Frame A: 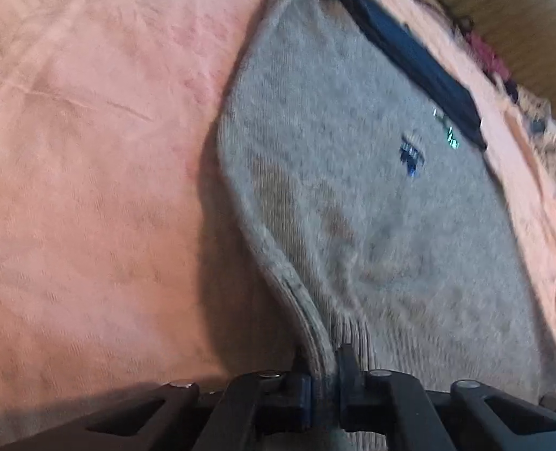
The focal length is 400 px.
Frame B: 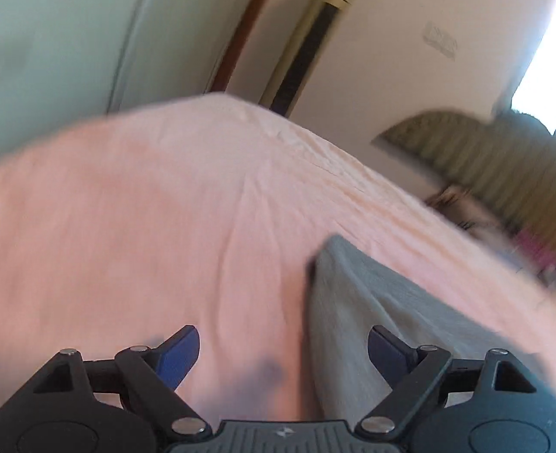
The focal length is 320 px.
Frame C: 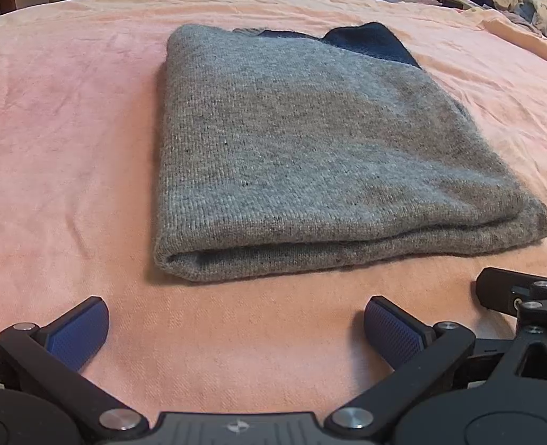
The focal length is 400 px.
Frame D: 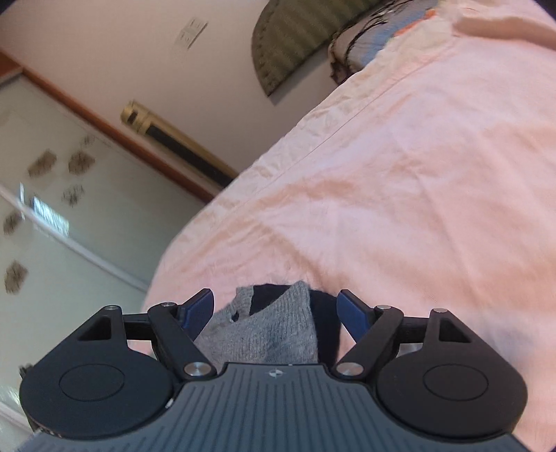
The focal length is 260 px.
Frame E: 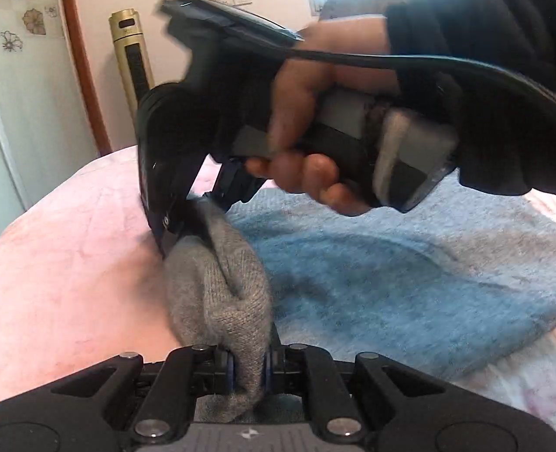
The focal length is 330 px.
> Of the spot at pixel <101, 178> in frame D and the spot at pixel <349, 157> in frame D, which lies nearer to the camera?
spot at pixel <349, 157> in frame D
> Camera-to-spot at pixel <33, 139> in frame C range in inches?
9.1
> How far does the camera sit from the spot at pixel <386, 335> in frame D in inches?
2.9
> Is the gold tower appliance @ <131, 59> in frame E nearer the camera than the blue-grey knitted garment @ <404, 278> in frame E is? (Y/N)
N
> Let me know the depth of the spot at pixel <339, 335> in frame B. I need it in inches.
8.0
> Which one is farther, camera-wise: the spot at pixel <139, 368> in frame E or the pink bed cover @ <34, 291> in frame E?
pink bed cover @ <34, 291> in frame E
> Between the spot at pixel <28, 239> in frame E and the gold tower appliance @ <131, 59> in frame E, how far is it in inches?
38.5
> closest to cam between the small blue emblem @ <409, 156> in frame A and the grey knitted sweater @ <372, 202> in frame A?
grey knitted sweater
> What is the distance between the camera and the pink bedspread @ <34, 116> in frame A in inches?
4.8
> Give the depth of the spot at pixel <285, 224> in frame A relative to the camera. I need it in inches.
6.5
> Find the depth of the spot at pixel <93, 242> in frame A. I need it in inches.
4.8
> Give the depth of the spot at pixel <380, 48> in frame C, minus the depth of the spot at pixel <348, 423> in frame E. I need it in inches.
10.1
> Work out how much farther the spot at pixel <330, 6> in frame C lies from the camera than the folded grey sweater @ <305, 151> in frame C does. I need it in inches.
16.0
